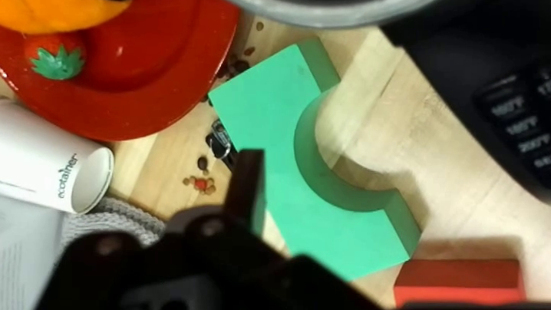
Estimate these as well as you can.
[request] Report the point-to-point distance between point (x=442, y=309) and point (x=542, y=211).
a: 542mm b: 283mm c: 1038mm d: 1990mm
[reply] b: 283mm
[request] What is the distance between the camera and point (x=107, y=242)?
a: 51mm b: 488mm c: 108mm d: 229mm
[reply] c: 108mm
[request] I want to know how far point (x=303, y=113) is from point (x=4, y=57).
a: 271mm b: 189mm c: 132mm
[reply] a: 271mm
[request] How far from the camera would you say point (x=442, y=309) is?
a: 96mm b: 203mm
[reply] a: 96mm
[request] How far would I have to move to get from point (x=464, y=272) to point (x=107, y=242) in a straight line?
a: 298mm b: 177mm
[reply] a: 298mm
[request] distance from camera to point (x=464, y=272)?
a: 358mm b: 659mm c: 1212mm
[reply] a: 358mm
